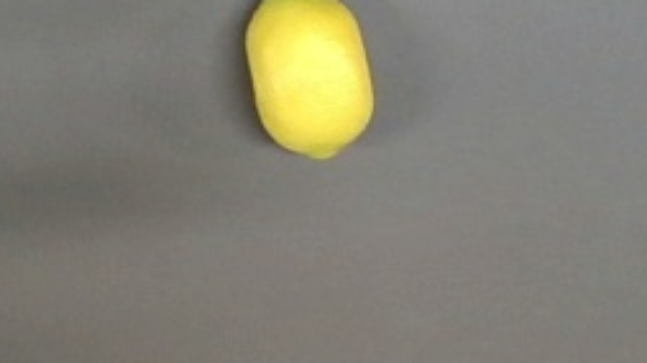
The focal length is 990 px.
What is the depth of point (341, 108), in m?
0.48
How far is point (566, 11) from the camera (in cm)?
52.3
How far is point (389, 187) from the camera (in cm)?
54.4
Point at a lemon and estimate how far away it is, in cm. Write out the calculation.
Location: (308, 52)
Endpoints: (251, 76), (364, 56)
Size in pixels = √((364 - 251)² + (76 - 56)²) = 115 px
Real size ≈ 5.6 cm
Depth = focal length × real size / size in pixels = 990 × 5.6 / 115 = 48.2 cm
